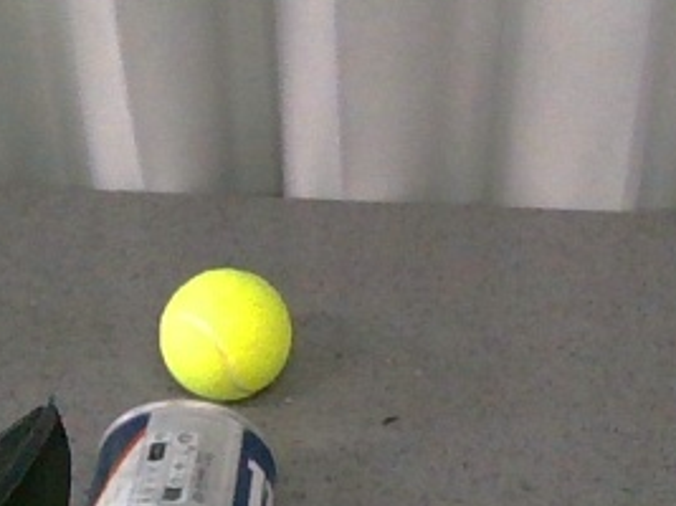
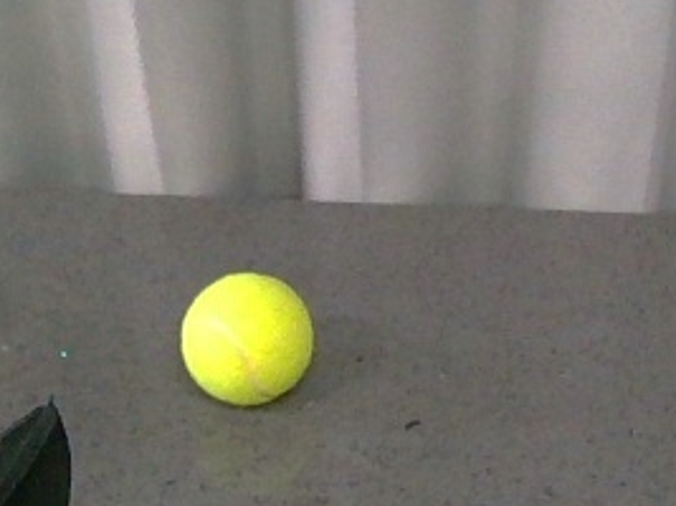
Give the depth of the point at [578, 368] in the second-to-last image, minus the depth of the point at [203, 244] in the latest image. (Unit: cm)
-11 centimetres
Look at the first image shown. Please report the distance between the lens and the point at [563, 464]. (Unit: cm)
approx. 49 centimetres
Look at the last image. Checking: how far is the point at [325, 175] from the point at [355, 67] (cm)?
approx. 9 centimetres
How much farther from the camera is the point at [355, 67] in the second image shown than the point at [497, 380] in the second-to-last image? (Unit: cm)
11 centimetres
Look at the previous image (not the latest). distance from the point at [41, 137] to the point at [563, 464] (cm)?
approx. 45 centimetres
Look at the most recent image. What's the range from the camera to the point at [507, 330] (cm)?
approx. 58 centimetres
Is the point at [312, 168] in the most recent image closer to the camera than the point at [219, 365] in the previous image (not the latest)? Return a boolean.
false
